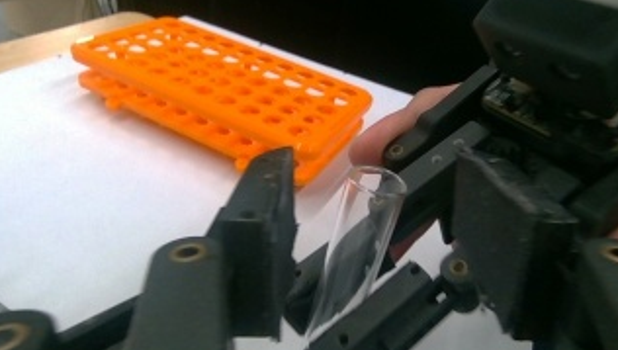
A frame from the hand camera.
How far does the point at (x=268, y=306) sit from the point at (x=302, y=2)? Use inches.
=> It comes to 47.3 inches.
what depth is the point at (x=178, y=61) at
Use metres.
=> About 0.375 metres.
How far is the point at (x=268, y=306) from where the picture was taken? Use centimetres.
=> About 7.9 centimetres from the camera.
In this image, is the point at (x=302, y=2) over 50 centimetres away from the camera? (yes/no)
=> yes
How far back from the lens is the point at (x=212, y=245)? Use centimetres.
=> Estimated at 7.4 centimetres.
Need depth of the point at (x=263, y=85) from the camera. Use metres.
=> About 0.369 metres from the camera.
